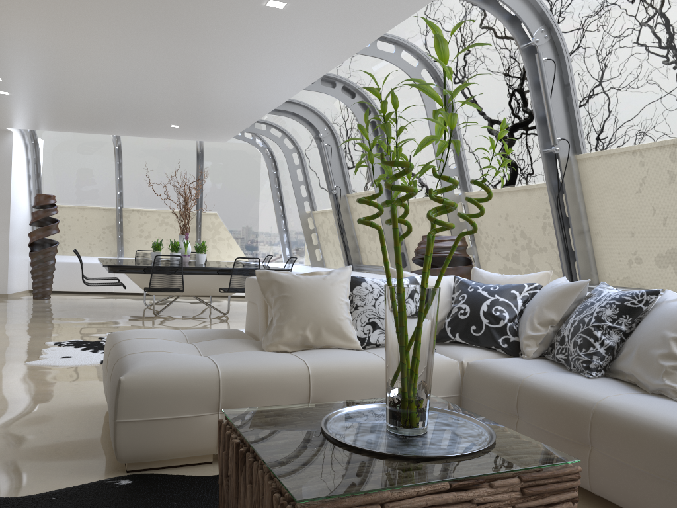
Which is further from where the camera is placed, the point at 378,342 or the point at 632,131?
the point at 632,131

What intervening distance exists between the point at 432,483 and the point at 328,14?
390 cm

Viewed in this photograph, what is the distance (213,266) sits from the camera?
8.26 metres

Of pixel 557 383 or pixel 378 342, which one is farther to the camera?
pixel 378 342

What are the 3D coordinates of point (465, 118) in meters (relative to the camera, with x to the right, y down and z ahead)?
(1.33, -1.42, 6.14)

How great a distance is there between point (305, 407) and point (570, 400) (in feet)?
3.94

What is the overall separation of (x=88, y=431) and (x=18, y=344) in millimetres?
3136

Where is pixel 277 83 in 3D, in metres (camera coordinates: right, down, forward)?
(-0.69, -1.92, 6.58)

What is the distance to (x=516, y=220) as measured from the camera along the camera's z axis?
575 centimetres

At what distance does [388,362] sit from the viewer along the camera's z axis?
2081 millimetres

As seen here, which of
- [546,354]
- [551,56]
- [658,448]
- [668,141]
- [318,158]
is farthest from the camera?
[318,158]

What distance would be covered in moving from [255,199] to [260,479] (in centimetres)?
1059

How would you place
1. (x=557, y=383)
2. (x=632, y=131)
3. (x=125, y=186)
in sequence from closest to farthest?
(x=557, y=383) < (x=632, y=131) < (x=125, y=186)

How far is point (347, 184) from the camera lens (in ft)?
29.8

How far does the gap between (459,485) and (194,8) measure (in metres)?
4.16

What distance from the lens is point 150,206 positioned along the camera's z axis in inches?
466

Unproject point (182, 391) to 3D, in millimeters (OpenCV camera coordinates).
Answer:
(-719, 633, 2706)

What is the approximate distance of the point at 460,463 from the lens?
1.79 m

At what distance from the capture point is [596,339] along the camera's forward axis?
9.52 feet

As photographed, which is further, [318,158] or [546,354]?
[318,158]

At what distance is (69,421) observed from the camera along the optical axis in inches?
134

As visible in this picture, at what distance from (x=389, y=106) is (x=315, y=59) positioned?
6.07ft

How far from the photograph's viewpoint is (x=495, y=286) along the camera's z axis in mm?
3760
